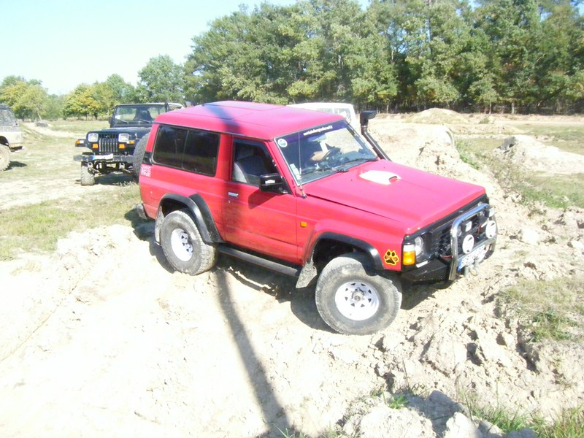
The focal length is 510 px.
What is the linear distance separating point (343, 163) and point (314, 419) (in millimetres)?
2716

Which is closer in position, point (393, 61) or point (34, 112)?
point (393, 61)

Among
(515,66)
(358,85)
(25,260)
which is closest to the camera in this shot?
(25,260)

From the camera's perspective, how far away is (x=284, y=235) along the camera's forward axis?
17.6 feet

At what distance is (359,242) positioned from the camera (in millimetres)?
4668

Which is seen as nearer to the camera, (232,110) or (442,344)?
(442,344)

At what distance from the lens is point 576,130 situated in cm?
2659

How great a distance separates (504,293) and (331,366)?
182 cm

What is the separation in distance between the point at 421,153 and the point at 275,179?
518 centimetres

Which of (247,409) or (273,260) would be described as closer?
(247,409)

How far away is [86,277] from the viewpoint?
23.2 ft

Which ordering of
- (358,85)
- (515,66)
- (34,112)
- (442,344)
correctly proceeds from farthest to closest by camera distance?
1. (34,112)
2. (358,85)
3. (515,66)
4. (442,344)

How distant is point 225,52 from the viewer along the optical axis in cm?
5566

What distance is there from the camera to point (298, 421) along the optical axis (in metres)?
4.40

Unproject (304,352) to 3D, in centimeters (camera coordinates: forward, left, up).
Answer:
(511, -13, -133)

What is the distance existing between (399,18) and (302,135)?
45573mm

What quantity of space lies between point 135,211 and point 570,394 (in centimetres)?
793

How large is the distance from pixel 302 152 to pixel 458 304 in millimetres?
2242

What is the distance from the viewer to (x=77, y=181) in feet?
47.5

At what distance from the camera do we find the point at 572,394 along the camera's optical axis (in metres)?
3.82

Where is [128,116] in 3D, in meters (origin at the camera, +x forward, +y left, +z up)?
(14.48, 4.60, 2.89)

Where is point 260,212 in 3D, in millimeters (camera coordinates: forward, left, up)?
(5508, 340, 74)

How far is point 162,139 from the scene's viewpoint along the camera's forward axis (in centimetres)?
666
